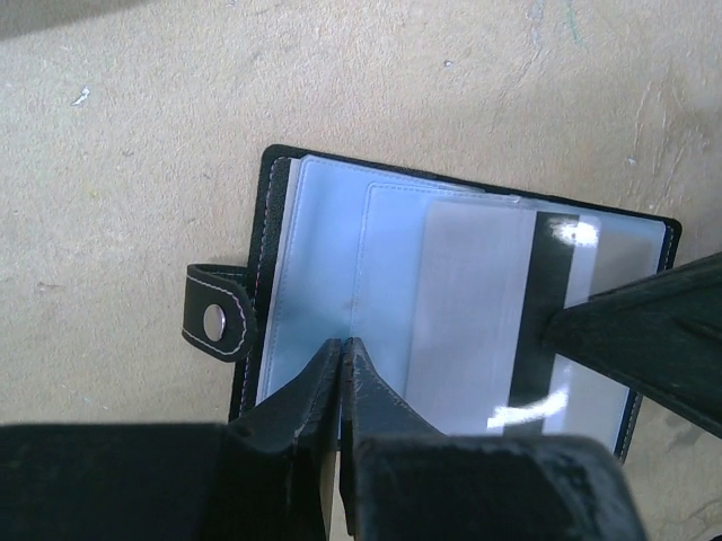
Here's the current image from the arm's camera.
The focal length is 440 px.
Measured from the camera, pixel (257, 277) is 14 centimetres away.
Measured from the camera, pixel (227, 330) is 12 centimetres away.
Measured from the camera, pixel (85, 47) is 13 centimetres away.
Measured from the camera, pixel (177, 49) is 14 centimetres away.
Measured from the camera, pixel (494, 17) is 15 centimetres away.
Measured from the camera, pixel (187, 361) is 15 centimetres away.
